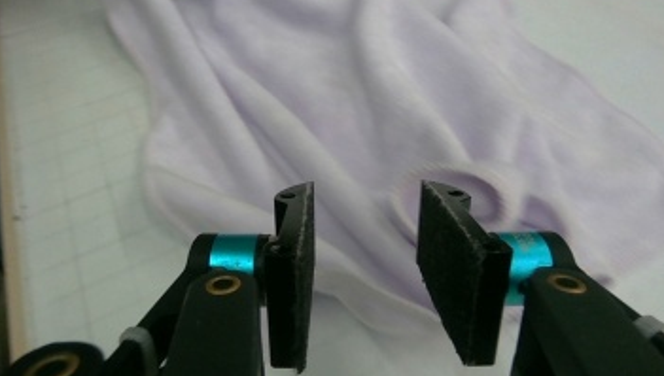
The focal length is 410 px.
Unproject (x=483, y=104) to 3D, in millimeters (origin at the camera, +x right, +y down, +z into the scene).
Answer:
(87, -48, 238)

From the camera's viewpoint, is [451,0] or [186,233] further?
[451,0]

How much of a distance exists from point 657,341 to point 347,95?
0.712 feet

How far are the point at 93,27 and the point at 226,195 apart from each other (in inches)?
8.68

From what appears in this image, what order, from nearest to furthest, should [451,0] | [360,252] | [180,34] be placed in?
[360,252] → [180,34] → [451,0]

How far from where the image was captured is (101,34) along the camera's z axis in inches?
12.71

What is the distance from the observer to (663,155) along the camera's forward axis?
24.2 centimetres

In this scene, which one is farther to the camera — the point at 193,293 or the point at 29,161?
the point at 29,161

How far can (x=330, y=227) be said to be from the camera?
0.209 m

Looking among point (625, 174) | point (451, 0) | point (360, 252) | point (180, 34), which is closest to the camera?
point (360, 252)

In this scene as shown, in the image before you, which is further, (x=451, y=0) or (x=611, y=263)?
(x=451, y=0)

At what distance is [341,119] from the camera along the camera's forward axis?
0.250 meters

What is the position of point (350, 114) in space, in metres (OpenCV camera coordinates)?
(0.011, -0.044, 0.251)

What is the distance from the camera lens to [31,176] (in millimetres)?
237

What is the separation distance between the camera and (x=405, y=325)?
17.8 cm

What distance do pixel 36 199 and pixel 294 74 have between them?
6.66 inches

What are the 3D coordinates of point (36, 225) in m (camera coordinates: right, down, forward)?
(-0.159, 0.020, 0.217)

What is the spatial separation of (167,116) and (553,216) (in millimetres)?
231

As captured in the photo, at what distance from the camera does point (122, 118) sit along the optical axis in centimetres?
26.6

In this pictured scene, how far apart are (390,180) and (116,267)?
14.7 centimetres

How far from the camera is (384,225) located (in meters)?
0.199

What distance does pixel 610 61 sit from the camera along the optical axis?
29.4 cm

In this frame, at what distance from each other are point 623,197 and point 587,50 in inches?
5.26
